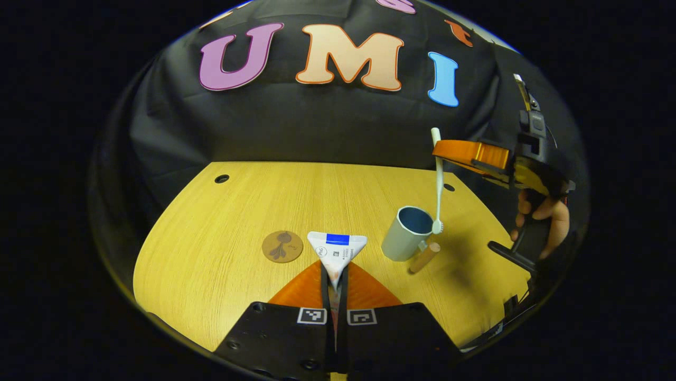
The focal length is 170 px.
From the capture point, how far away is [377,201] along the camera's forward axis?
0.45 m

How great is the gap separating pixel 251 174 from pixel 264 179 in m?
0.07

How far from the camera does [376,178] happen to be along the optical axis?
0.55 m

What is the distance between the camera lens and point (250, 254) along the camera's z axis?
0.891 feet

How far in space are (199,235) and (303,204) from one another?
27.6 centimetres

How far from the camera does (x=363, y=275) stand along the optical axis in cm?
11.3

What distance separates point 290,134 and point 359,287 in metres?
0.55

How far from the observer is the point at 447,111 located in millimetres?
512

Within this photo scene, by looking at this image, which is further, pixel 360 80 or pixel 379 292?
pixel 360 80

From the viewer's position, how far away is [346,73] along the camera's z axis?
39.8 centimetres

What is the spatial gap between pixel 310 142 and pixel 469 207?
62.0 centimetres

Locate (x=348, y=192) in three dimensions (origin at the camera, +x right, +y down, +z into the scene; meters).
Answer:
(0.029, -0.003, 0.472)

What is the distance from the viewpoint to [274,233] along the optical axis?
1.048 ft

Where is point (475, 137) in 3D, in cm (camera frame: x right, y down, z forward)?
(70.5, -32.4, 60.9)

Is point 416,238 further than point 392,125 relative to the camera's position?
No

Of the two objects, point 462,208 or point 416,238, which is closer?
point 416,238

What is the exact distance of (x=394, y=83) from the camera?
0.43 metres

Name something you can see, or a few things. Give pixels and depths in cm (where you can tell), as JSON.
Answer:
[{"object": "round brown coaster", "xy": [282, 246], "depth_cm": 29.8}, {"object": "wooden desktop", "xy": [222, 243], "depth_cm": 27.6}, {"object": "white toothpaste tube", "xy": [337, 252], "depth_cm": 13.1}, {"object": "pale cup", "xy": [405, 233], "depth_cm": 24.5}, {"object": "pale toothbrush", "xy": [438, 185]}]
